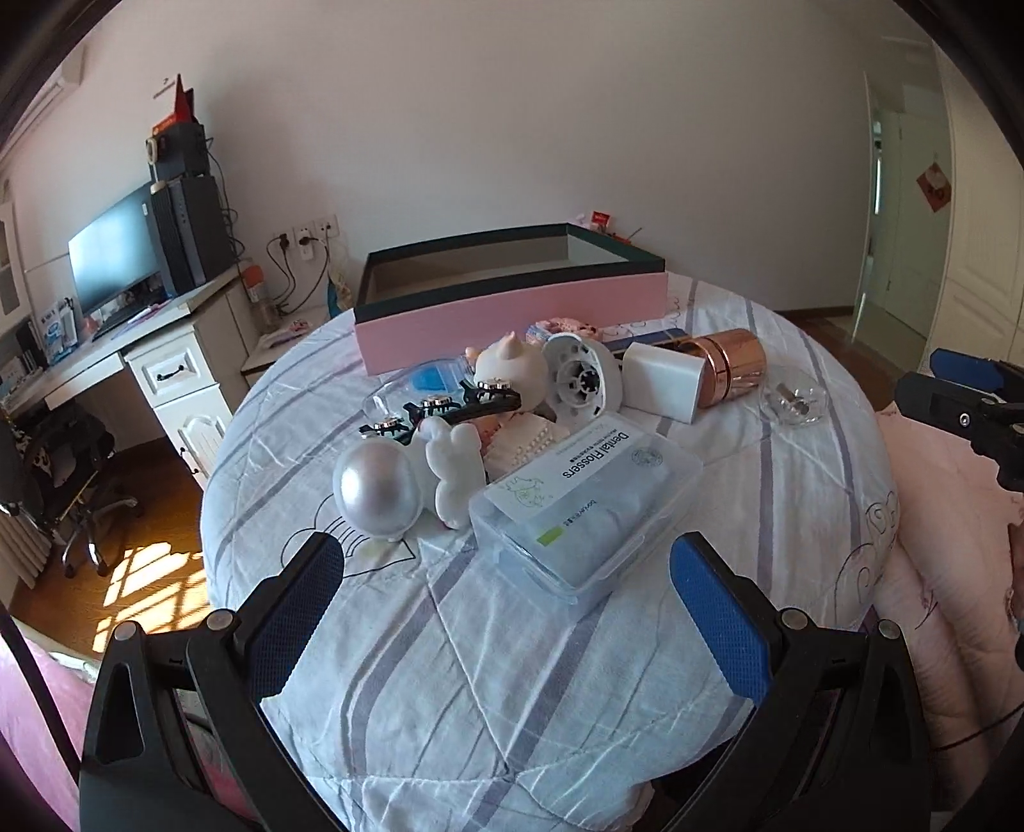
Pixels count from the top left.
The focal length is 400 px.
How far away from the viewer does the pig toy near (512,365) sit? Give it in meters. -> 0.202 meters
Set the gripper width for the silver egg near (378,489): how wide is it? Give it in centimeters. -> 4.4 centimeters
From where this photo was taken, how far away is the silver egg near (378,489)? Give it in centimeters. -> 16.0 centimeters
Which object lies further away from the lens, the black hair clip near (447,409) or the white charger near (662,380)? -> the white charger
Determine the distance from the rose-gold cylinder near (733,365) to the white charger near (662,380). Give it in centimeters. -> 5.2 centimeters
